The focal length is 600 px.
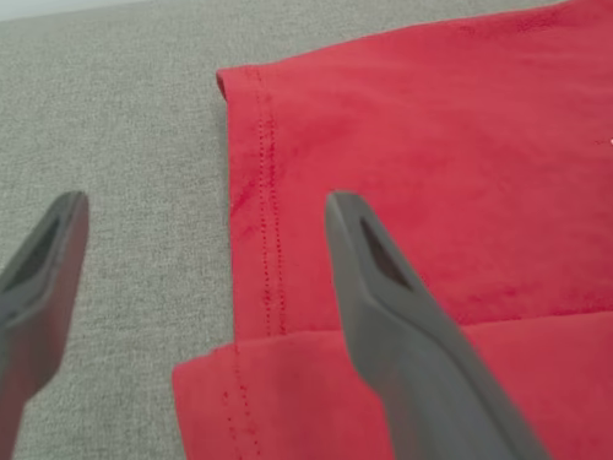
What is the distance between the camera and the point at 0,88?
294 millimetres

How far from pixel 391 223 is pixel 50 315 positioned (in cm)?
15.3

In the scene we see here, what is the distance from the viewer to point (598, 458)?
0.168m

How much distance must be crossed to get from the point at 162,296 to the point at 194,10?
0.206m

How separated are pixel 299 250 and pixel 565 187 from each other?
0.095 metres

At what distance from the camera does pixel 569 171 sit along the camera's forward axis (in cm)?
22.7

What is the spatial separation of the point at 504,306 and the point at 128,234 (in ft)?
0.430

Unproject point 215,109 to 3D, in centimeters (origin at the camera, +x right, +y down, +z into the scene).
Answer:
(-4.2, -5.5, 27.2)

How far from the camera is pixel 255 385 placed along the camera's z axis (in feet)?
0.531

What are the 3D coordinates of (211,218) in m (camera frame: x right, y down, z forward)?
(-0.037, -0.004, 0.230)

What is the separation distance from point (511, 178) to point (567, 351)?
7.3 cm

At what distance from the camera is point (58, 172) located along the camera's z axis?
25.0 cm

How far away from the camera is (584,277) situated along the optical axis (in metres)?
0.206

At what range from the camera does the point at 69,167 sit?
25.2 centimetres

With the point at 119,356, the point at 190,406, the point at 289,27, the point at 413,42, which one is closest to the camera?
the point at 190,406

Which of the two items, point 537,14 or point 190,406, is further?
point 537,14

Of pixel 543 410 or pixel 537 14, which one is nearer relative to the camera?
pixel 543 410

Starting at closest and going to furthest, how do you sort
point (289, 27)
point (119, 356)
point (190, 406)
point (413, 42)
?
point (190, 406)
point (119, 356)
point (413, 42)
point (289, 27)

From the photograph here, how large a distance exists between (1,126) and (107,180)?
0.254 feet

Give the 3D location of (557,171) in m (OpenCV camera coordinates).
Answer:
(0.087, -0.022, 0.229)

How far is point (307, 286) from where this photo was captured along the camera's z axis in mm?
201

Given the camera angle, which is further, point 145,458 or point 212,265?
point 212,265

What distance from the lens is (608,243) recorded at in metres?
0.211
